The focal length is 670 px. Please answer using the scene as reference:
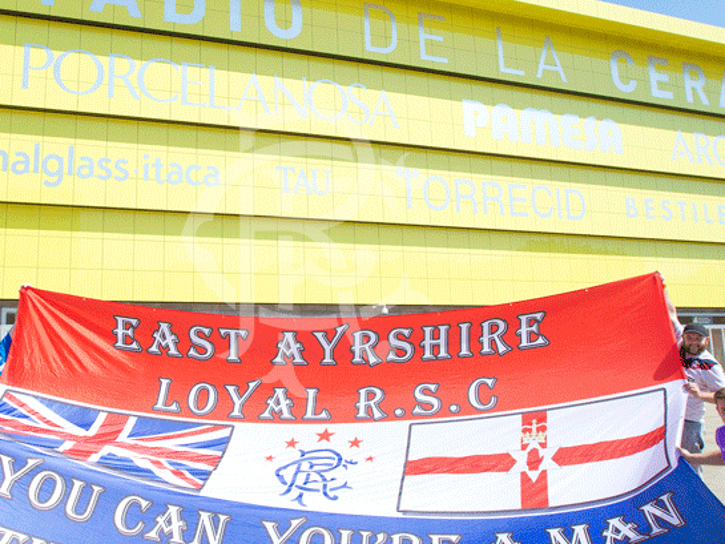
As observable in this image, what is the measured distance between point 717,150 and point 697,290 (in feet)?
25.3

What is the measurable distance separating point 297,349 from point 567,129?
30.4 metres

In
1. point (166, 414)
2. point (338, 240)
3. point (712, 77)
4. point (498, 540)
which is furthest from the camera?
point (712, 77)

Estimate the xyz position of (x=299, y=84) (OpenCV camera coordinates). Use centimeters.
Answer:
(-275, -813, 2875)

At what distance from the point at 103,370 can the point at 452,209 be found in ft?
84.4

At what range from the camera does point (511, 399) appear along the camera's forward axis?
20.0 ft

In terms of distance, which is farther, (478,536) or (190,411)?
(190,411)

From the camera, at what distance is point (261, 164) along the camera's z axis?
27.8 metres

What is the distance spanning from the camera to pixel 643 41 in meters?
36.6

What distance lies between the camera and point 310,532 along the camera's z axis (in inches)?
199

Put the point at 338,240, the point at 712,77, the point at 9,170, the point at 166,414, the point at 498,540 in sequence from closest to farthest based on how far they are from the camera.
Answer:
1. the point at 498,540
2. the point at 166,414
3. the point at 9,170
4. the point at 338,240
5. the point at 712,77

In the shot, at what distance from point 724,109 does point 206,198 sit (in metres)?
28.9

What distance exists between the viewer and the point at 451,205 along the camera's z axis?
1227 inches

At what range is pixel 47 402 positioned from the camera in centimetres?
630

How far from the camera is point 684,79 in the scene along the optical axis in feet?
123

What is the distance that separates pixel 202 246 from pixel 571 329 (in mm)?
22151

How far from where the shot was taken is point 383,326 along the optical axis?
268 inches

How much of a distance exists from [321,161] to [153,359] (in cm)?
2292

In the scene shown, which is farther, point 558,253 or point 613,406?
point 558,253

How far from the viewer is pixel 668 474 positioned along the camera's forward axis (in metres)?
5.24

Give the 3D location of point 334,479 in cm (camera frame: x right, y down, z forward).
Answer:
(-25, 172, 567)

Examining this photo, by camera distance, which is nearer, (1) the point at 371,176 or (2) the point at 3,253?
(2) the point at 3,253

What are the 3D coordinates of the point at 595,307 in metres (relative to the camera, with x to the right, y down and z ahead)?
(2.07, 0.31, 6.27)
